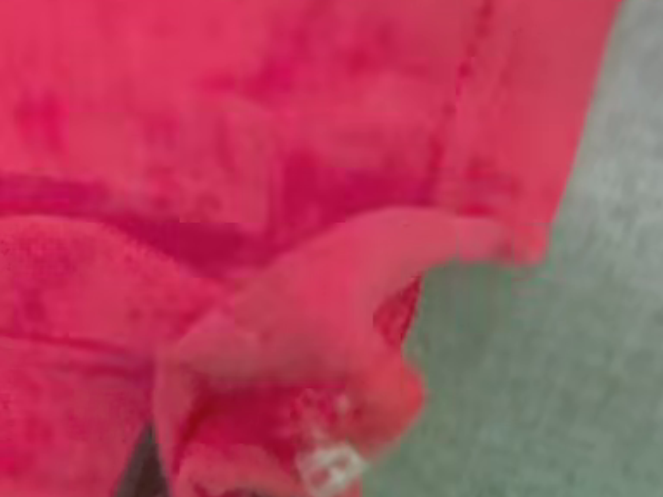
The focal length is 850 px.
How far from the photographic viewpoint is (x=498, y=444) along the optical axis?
4.82 inches

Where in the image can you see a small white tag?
[327, 468]

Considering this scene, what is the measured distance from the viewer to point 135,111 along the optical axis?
0.12 meters

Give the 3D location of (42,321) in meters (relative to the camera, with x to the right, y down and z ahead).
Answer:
(-0.042, 0.011, 0.120)

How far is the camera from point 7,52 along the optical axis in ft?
0.41

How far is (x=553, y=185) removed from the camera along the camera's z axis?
12.1cm

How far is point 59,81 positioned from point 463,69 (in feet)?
0.19

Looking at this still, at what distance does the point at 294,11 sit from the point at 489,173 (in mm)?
34

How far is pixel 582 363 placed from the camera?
0.12 metres

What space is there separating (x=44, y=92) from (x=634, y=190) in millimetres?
83

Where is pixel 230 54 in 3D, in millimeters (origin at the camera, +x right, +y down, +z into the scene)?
(-14, -27, 120)

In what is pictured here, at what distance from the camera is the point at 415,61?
120 mm

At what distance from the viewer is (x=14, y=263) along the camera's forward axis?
12.2cm

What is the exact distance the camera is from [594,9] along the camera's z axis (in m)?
0.12
